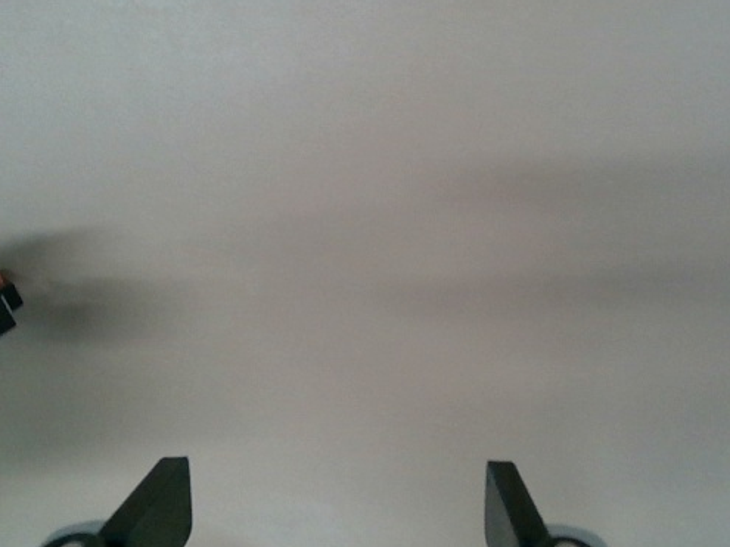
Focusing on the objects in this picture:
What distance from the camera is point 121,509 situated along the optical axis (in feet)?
0.416

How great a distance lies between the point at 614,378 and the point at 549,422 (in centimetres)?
7.2

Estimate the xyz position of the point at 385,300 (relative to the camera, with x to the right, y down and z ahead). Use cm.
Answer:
(1.8, 2.3, 49.9)

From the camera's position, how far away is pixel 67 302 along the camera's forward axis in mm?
525

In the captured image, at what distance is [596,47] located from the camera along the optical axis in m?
0.415

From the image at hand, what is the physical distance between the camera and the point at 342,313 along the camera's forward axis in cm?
50.6

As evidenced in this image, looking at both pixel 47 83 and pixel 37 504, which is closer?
pixel 47 83

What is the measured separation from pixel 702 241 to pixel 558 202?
0.409 ft

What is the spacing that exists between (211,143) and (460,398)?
31.3 centimetres

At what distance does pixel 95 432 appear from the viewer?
57.2 centimetres

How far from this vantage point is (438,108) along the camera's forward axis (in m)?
0.440

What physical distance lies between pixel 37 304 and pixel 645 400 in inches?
22.14

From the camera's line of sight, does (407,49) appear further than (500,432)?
No

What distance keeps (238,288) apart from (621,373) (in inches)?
13.79

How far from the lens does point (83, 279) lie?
51.6 centimetres

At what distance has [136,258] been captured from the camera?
19.88 inches

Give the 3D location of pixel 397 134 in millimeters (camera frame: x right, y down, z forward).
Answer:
(26, -109, 450)

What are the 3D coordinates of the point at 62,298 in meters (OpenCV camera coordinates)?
(-0.275, 0.023, 0.524)

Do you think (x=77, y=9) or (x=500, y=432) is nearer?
(x=77, y=9)

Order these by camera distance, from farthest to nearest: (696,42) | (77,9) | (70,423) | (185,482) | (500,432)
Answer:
(70,423) > (500,432) > (77,9) > (696,42) > (185,482)

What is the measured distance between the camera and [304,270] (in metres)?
0.495

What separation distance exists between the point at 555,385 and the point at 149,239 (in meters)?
0.382

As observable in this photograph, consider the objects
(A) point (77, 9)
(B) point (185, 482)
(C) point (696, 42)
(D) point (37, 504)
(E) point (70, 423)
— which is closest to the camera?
(B) point (185, 482)
